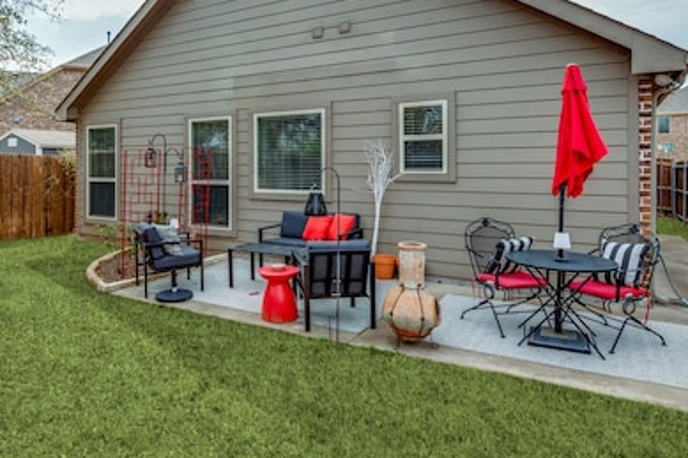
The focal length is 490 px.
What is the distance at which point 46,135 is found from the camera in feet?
56.2

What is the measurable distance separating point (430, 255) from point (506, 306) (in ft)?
4.20

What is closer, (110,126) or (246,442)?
(246,442)

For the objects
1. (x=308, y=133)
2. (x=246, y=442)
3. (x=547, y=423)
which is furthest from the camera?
(x=308, y=133)

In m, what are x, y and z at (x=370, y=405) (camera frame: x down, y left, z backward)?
(1.17, -0.14, -3.53)

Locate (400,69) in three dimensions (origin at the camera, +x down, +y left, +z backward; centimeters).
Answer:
(-227, -76, -702)

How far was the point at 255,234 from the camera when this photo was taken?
26.9 ft

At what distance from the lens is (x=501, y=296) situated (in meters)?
6.64

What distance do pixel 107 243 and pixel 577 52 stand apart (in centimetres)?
861

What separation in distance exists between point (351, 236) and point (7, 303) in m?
4.52

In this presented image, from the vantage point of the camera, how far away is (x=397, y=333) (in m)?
4.75

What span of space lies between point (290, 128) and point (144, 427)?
18.2 feet

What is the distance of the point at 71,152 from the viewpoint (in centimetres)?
1230

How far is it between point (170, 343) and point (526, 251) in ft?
11.7

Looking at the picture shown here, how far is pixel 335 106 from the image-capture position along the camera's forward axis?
744 centimetres

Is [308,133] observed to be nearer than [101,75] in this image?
Yes

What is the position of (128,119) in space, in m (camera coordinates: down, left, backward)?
(-2.19, 4.33, -9.09)

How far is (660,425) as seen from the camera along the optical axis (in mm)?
3587

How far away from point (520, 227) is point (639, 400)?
9.97 ft

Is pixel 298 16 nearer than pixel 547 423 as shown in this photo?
No

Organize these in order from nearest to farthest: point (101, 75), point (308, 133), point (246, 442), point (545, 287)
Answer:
point (246, 442)
point (545, 287)
point (308, 133)
point (101, 75)

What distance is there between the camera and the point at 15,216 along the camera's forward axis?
10609 millimetres

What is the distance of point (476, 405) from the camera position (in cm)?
366
